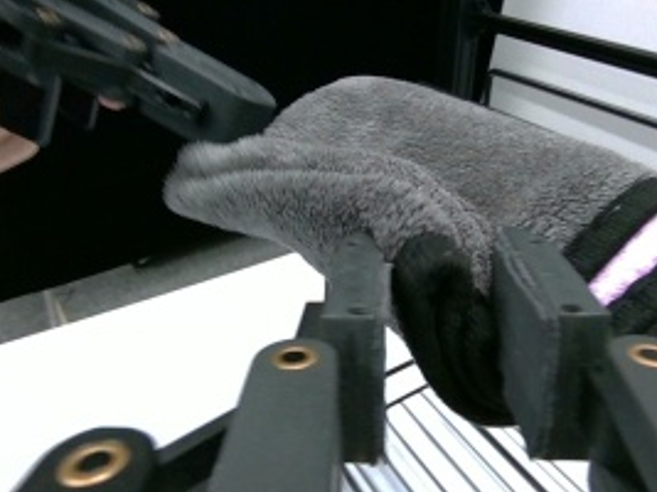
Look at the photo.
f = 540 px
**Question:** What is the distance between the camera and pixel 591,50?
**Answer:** roughly 41.2 in

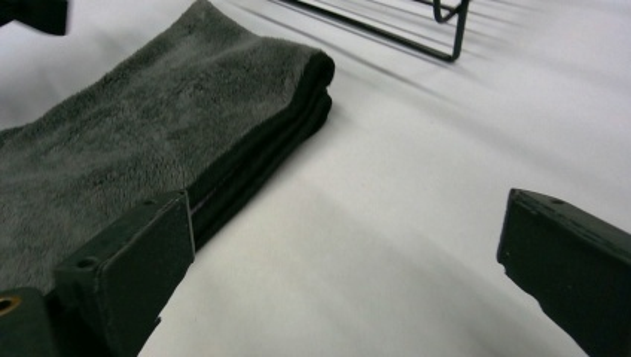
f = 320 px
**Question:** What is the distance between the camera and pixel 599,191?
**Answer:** roughly 5.2 in

